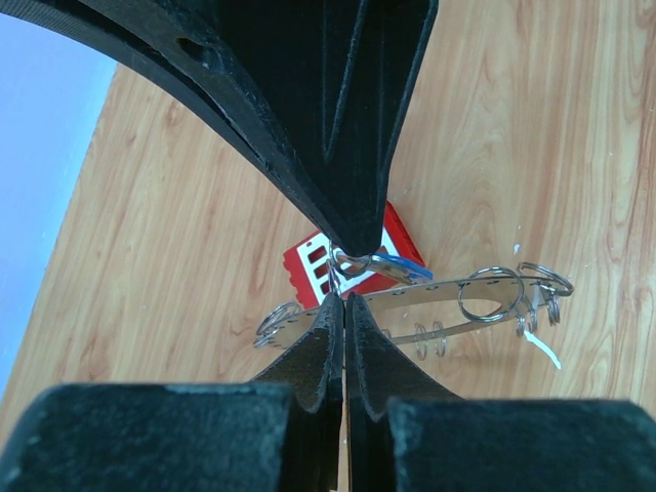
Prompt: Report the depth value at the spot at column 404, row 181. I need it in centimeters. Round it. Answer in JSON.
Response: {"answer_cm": 37}

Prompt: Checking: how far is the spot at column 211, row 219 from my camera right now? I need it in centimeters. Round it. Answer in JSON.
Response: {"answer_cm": 47}

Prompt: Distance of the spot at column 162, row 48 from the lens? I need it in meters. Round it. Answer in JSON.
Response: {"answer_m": 0.09}

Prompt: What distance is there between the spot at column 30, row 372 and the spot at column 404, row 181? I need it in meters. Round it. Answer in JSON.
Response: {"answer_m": 0.51}

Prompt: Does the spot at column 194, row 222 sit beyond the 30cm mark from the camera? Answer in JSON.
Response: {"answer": true}

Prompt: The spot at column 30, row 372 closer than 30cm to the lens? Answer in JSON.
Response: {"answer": false}

